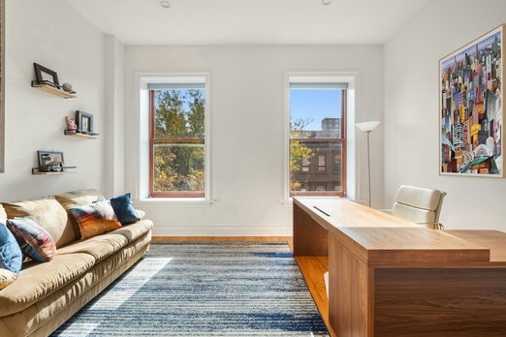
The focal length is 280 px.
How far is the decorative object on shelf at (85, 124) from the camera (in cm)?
334.4
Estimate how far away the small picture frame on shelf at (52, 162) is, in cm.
277.9
